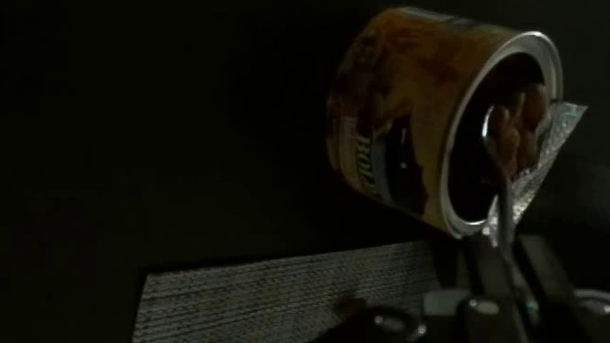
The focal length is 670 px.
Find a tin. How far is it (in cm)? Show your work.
Pixel: (396, 114)
Edges: (401, 211), (490, 25)
Apparent span = √((490 − 401)² + (211 − 25)²) = 206 px
Physical span ≈ 7.3 cm
Distance = focal length × physical span / apparent span = 670 × 7.3 / 206 = 23.7 cm
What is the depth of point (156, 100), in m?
0.206
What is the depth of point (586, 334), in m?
0.117
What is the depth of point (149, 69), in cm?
20.1
